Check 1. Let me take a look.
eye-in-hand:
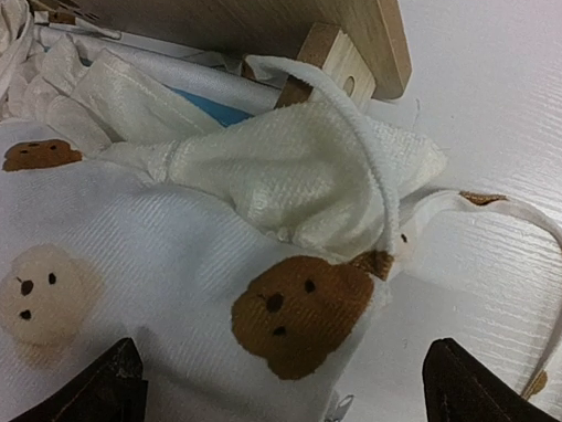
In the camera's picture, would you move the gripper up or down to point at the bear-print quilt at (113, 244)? Up.
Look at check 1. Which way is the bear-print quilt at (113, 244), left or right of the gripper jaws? Left.
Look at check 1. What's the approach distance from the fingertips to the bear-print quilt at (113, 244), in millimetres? Approx. 19 mm.
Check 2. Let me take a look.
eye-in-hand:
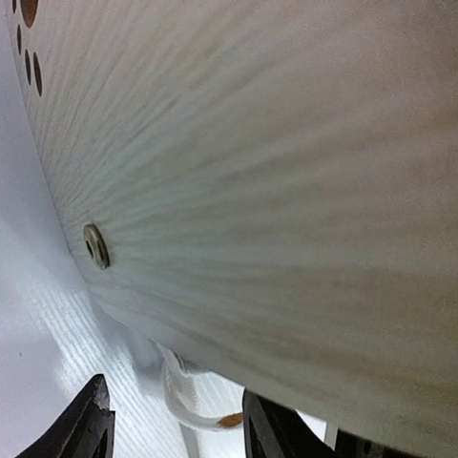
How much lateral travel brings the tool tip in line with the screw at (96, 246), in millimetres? 20 mm left.
